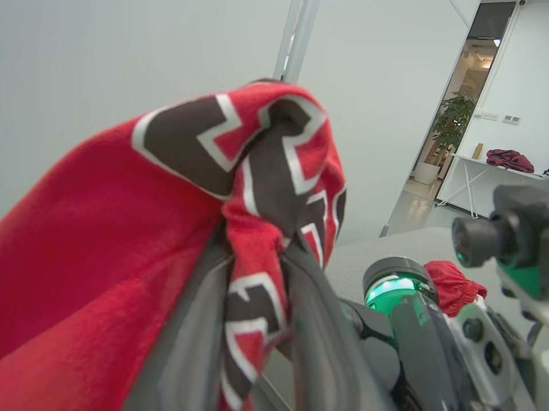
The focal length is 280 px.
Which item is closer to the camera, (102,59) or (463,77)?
(102,59)

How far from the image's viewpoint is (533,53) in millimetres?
3296

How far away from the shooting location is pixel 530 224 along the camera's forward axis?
93mm

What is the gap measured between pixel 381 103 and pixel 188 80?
0.765 meters

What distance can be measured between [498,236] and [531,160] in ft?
14.350

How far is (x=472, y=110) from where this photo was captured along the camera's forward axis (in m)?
3.952

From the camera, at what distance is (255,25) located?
0.607 m

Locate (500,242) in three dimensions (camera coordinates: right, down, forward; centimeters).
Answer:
(7.7, 1.3, 10.1)

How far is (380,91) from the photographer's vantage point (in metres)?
1.016

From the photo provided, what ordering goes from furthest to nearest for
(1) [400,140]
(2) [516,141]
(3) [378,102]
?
1. (2) [516,141]
2. (1) [400,140]
3. (3) [378,102]

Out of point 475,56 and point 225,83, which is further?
point 475,56

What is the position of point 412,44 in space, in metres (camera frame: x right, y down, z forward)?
(0.502, -0.586, 1.028)

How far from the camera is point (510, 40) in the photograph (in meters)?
3.477

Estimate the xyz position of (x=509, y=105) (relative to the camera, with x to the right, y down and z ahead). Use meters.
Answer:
(2.866, -1.221, 3.524)

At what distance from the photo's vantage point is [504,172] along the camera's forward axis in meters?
3.483

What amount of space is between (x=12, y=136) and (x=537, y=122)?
14.992 ft

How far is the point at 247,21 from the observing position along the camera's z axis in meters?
0.590

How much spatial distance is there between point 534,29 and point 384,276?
4.770m

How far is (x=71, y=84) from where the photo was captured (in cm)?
42.3

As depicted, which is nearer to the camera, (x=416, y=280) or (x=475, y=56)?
(x=416, y=280)

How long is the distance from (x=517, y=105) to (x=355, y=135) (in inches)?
145.10

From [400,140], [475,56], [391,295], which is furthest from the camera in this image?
[475,56]

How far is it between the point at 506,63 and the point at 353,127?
3914 mm
